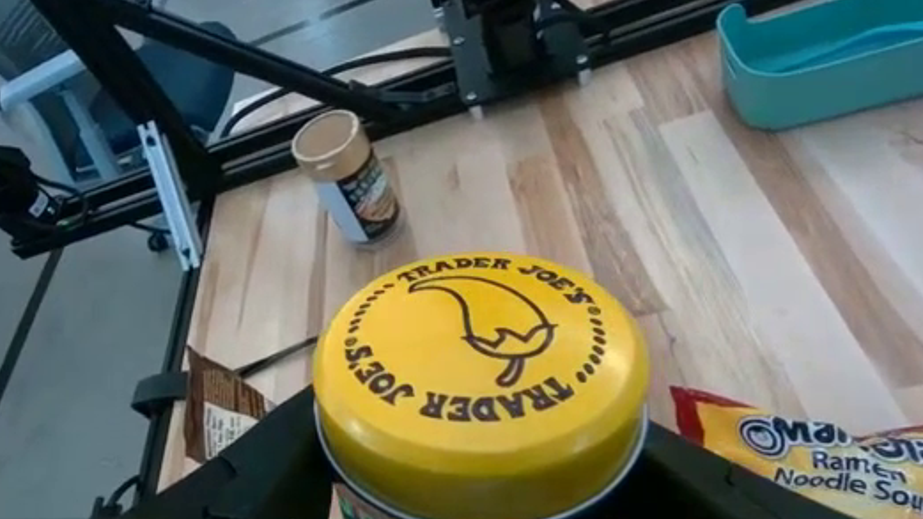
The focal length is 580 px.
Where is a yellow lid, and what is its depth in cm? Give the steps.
Position in the image: (482, 367)
Opposite edges: (316, 390), (645, 390)
Size in pixels = 645 - 316 = 329 px
Physical size ≈ 4.3 cm
Depth = focal length · physical size / size in pixels = 580 · 4.3 / 329 = 7.6 cm
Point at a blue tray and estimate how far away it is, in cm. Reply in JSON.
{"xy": [782, 100], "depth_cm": 41.7}
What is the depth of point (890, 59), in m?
0.387
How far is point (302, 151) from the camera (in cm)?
45.6
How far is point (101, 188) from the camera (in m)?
0.704
